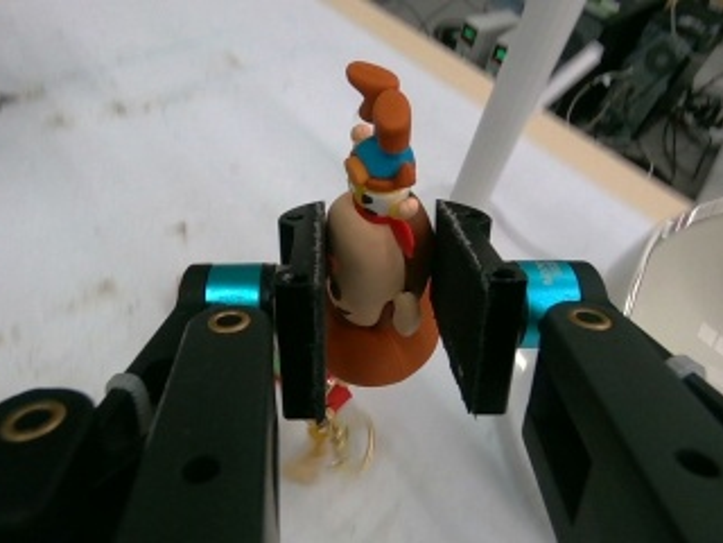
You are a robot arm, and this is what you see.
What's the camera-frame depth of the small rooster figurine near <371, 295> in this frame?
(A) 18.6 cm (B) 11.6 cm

B

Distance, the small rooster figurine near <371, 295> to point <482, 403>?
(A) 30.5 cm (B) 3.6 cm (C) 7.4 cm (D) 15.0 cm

B

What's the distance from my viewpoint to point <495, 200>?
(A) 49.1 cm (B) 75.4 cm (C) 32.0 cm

C

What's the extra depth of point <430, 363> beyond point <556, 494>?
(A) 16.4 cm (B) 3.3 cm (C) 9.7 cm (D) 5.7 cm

A

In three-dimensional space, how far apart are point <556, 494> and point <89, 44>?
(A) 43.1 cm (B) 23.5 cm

A

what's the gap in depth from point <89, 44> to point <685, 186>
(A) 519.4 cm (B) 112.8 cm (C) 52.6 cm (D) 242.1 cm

B

